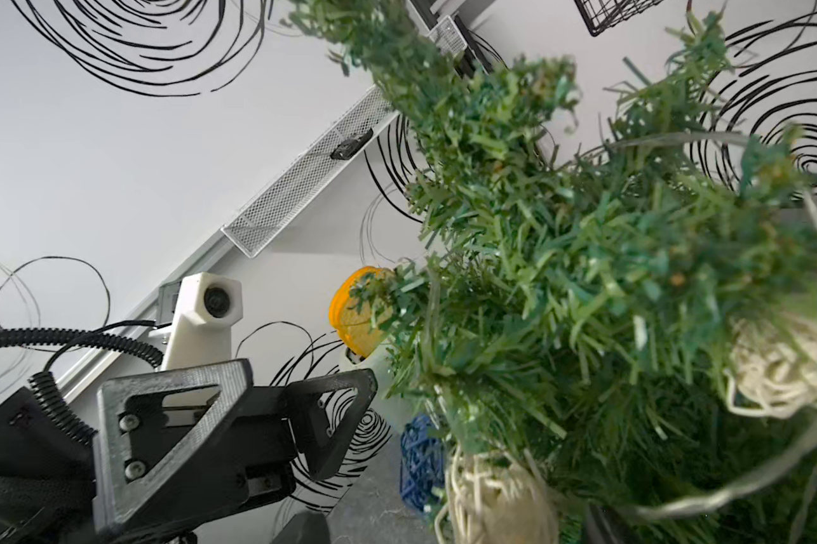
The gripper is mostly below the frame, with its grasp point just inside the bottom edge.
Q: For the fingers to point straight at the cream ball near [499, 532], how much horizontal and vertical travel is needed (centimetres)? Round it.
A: Move 1 centimetre to the right and 0 centimetres down to align with the cream ball near [499, 532].
